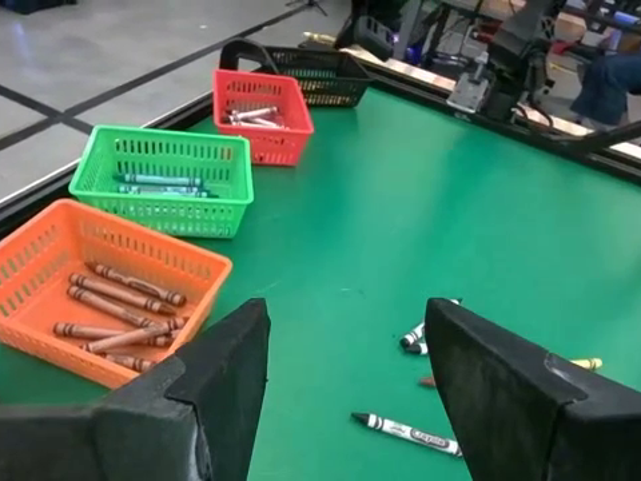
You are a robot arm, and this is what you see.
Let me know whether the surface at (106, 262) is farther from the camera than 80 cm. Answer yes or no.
no
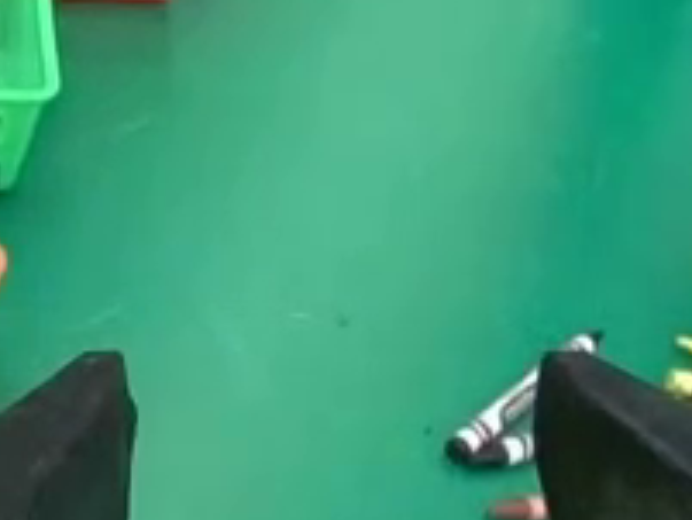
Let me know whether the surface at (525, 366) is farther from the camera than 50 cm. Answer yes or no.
no
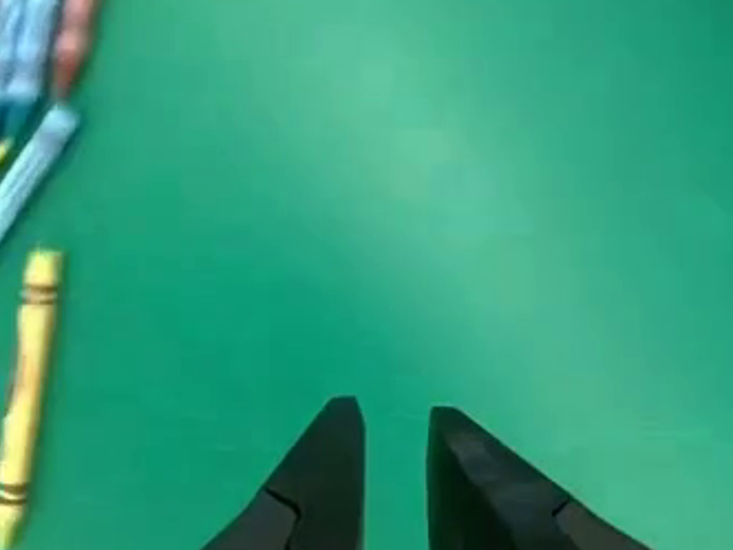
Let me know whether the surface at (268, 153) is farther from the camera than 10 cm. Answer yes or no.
yes
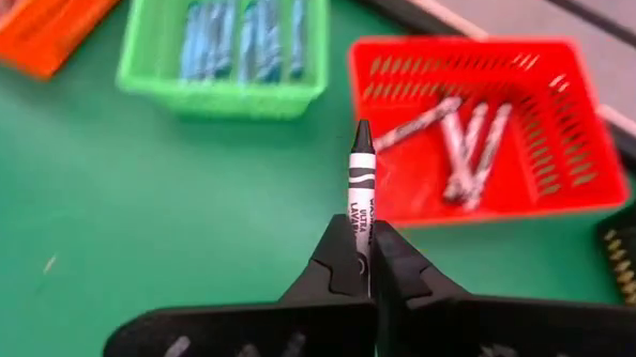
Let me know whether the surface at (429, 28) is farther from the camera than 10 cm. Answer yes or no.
yes
